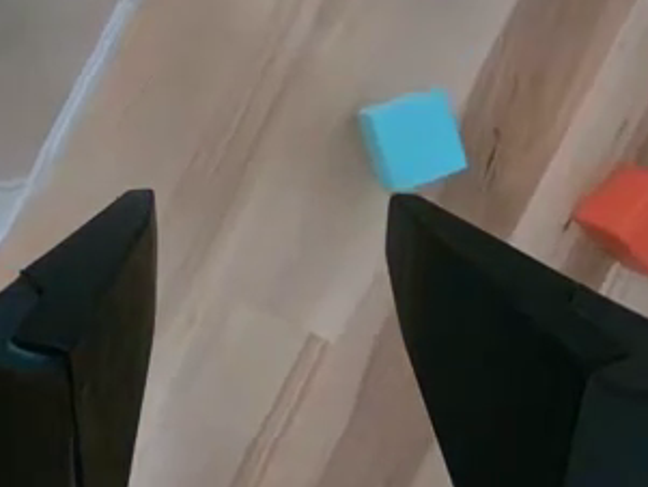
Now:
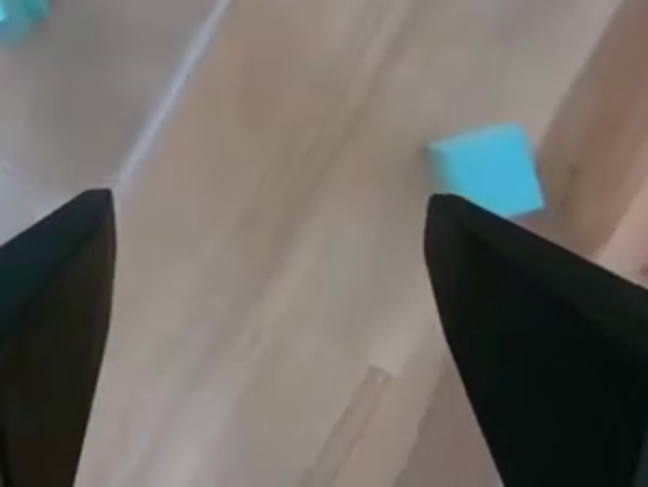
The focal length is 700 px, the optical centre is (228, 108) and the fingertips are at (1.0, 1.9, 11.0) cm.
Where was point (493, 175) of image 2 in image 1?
[420, 138]
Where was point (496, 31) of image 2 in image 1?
out of view
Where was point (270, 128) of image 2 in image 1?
[198, 100]
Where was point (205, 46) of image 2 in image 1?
[124, 23]
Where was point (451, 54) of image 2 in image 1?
[376, 20]
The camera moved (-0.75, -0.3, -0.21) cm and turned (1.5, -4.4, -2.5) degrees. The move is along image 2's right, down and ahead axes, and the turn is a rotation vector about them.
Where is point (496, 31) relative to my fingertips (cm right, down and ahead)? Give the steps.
In image 1: out of view, so can't triangulate
Depth ≈ 27.2 cm
Right of the camera = (x − centre x) × depth / focal length = (496 − 228) × 27.2 / 700 = 10.4 cm
Down from the camera = (y − centre y) × depth / focal length = (31 − 108) × 27.2 / 700 = -3.0 cm
Offset = (right, down, depth) − fingertips = (10.4, -3.0, 27.2) − (1.0, 1.9, 11.0) = (9.4, -4.9, 16.2) cm
Between the fingers? no
